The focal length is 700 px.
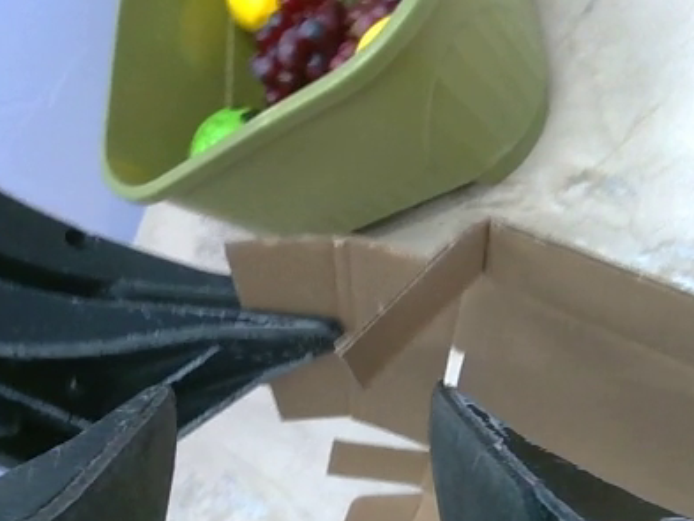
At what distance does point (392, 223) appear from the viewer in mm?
510

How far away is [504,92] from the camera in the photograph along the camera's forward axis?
0.402 meters

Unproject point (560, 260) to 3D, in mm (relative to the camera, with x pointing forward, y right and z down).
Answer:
(151, 45, 0)

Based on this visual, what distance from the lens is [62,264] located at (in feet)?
0.620

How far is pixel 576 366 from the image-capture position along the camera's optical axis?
0.173 m

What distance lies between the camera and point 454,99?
380 mm

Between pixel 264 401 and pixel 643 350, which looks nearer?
pixel 643 350

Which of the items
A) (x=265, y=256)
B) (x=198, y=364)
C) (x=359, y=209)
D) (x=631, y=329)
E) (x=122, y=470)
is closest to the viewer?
(x=122, y=470)

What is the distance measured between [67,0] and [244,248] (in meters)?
0.616

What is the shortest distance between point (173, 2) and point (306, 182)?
259 millimetres

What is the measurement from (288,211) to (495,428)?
35.0cm

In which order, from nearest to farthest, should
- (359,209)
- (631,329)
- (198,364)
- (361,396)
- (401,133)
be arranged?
(631,329) → (198,364) → (361,396) → (401,133) → (359,209)

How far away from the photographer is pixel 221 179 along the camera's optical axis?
406 mm

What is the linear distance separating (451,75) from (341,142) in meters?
0.066

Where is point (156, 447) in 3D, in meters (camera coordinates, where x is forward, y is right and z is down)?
(0.125, -0.035, 0.035)

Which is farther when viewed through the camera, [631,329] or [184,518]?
[184,518]

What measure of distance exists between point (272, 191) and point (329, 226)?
2.71 inches

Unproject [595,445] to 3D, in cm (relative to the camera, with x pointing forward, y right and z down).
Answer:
(18.8, 6.7, 5.0)

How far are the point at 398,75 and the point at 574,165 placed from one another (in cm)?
14.7

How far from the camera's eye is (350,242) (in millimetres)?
177

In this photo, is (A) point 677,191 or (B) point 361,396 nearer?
(B) point 361,396

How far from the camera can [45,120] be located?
0.683 meters

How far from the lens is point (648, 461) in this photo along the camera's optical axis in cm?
18.2
